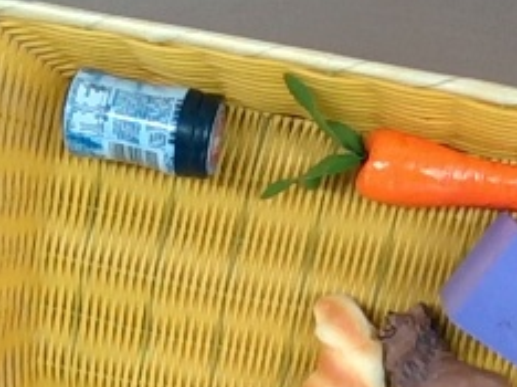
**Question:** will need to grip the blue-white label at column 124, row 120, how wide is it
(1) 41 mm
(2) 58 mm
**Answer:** 2

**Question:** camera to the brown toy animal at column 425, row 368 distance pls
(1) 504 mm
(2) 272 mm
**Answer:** 1

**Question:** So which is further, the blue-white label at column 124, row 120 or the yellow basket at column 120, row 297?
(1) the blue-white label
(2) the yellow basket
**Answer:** 2

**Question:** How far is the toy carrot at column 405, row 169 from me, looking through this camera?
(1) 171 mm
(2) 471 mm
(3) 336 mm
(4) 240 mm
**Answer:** 2

